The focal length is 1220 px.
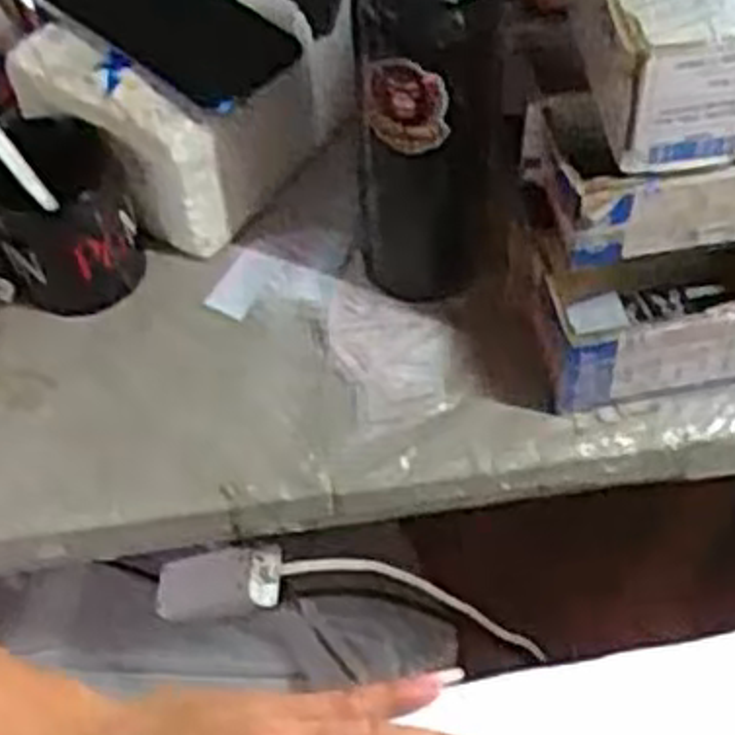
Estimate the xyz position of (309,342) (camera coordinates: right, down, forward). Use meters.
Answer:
(-0.037, -0.016, 0.785)

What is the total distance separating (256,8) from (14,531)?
359 mm

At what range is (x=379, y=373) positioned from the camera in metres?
0.773

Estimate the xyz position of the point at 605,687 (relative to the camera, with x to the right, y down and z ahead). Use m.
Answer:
(0.100, 0.134, 0.502)

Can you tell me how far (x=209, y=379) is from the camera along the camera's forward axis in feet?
2.522

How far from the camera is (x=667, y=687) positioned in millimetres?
498

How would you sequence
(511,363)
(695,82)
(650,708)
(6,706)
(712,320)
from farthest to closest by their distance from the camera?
(511,363)
(712,320)
(695,82)
(650,708)
(6,706)

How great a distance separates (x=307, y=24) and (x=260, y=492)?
0.295 metres

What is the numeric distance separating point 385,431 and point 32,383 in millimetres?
225

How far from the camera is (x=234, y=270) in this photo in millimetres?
818

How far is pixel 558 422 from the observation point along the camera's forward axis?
2.423ft

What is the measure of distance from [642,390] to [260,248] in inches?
10.92

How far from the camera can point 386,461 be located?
0.723m

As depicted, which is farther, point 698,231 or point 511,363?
point 511,363

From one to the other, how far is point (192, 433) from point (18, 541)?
116 millimetres

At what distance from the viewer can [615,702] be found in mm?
499

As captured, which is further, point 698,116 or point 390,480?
point 390,480

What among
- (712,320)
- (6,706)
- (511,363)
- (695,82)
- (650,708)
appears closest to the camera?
(6,706)

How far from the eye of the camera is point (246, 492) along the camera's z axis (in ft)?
2.359

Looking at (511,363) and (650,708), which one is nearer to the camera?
(650,708)

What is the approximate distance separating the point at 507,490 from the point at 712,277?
0.187m

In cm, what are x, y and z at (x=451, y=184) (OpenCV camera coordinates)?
(5.5, -12.0, 80.6)

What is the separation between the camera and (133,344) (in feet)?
2.609
